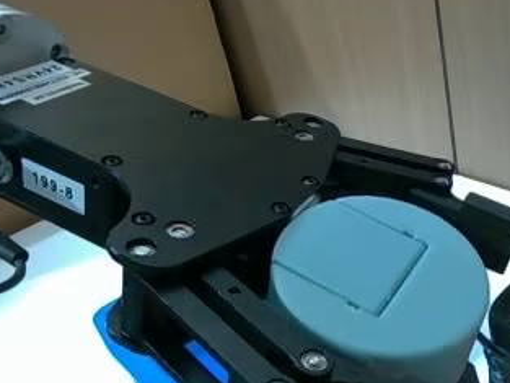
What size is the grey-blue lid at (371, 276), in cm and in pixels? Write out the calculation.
Physical size ≈ 4.8 cm
Edges: (276, 245), (484, 315)
Size in the image = √((484 - 276)² + (315 - 245)²) = 219 px
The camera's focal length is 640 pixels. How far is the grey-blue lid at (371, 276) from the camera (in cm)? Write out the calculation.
Distance = focal length · physical size / size in the image = 640 · 4.8 / 219 = 14.0 cm
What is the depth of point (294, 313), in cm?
12.9
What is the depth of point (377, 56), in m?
0.72
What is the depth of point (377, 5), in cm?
68.0
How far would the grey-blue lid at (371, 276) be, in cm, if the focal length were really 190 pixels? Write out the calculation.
Distance = focal length · physical size / size in the image = 190 · 4.8 / 219 = 4.2 cm
